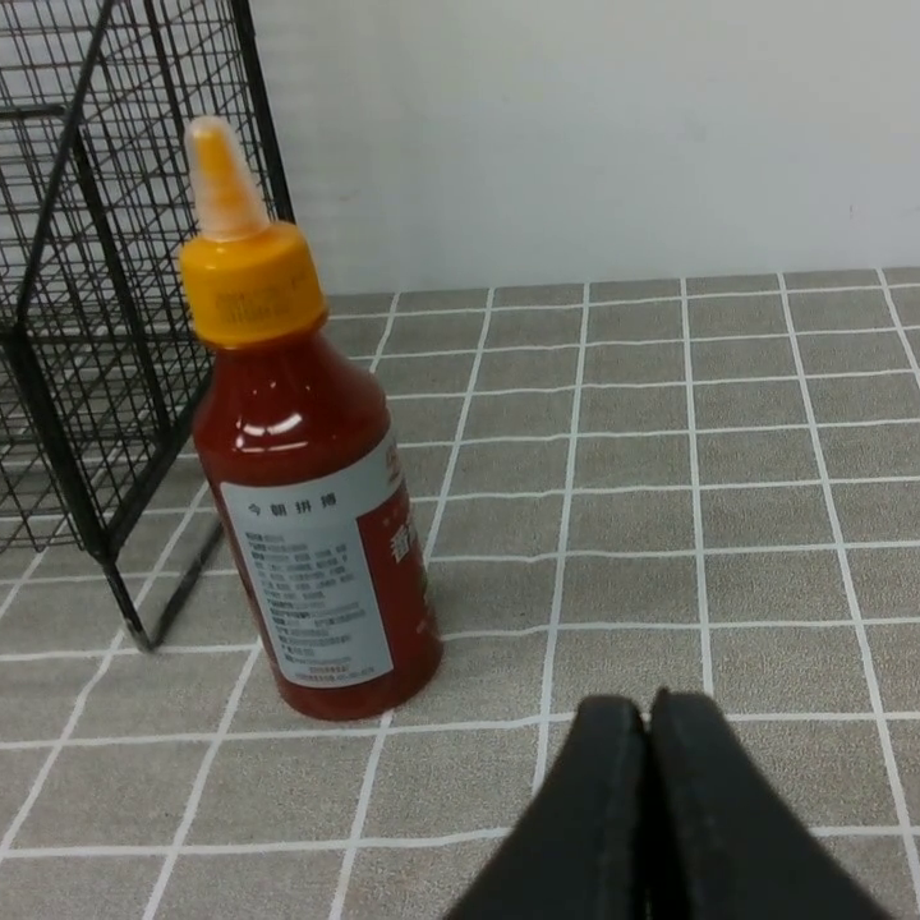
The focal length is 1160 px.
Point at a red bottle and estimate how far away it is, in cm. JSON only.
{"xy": [291, 426], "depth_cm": 30.3}
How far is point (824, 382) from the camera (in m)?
0.497
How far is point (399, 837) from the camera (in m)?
0.316
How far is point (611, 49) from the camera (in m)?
0.528
